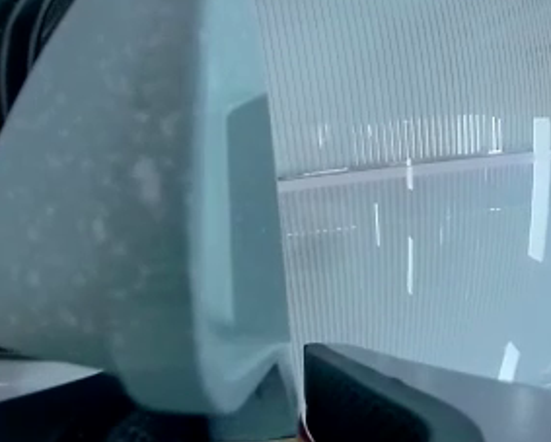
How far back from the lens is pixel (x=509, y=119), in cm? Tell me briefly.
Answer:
The camera sees pixel (x=509, y=119) at a depth of 72.1 centimeters.
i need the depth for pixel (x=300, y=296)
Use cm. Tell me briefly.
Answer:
The estimated depth of pixel (x=300, y=296) from the camera is 92.2 centimeters.
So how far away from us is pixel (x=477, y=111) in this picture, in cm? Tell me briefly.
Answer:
Looking through the camera, pixel (x=477, y=111) is about 72.3 centimeters away.
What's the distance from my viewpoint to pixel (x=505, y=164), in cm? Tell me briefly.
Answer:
Pixel (x=505, y=164) has a depth from the camera of 76.3 centimeters.
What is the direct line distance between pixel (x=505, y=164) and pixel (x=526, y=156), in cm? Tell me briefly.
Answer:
Pixel (x=505, y=164) and pixel (x=526, y=156) are 8.8 centimeters apart.
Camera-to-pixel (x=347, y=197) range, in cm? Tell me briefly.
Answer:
From where the picture was taken, pixel (x=347, y=197) is about 82.0 centimeters away.
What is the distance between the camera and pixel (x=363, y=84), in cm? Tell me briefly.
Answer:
Pixel (x=363, y=84) is at a depth of 72.1 centimeters.
